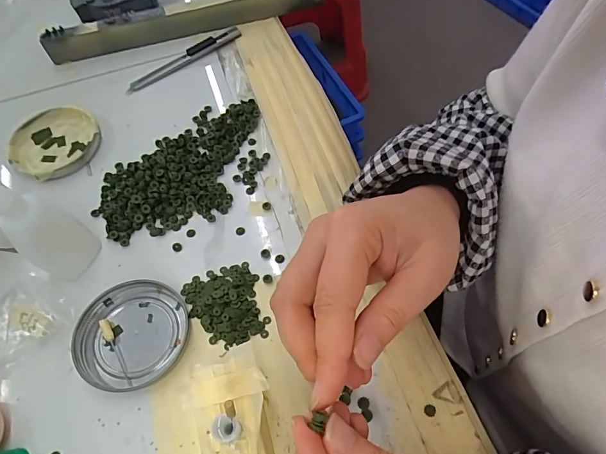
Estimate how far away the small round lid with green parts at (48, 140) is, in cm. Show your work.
Endpoints: (8, 144), (100, 144)
Real size ~ 8.5 cm
Size in pixels = 100 - 8 = 92 px
Focal length ~ 390 px
Depth = focal length * real size / size in pixels = 390 * 8.5 / 92 = 36.0 cm
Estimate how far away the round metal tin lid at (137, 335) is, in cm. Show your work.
Endpoints: (72, 335), (188, 335)
Real size ~ 8.2 cm
Size in pixels = 188 - 72 = 116 px
Depth = focal length * real size / size in pixels = 390 * 8.2 / 116 = 27.6 cm
